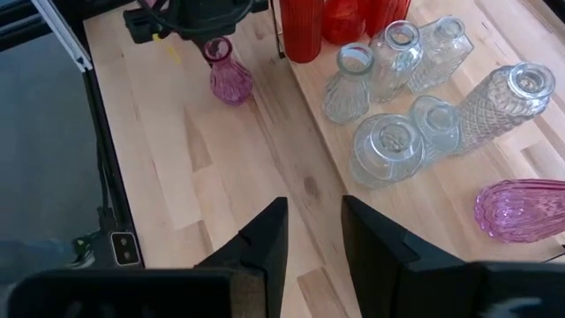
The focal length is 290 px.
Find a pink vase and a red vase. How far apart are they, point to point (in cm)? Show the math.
Pink vase: pixel (521, 204), depth ≈ 28.4 cm
Red vase: pixel (305, 54), depth ≈ 39.1 cm
Difference across the image ≈ 28.3 cm
Depth difference = 39.1 − 28.4 = 10.7 cm
Total distance = √(difference across the image² + depth difference²) = √(28.3² + 10.7²) = 30.3 cm
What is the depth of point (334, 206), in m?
0.393
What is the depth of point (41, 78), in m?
1.290
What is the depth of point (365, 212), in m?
0.089
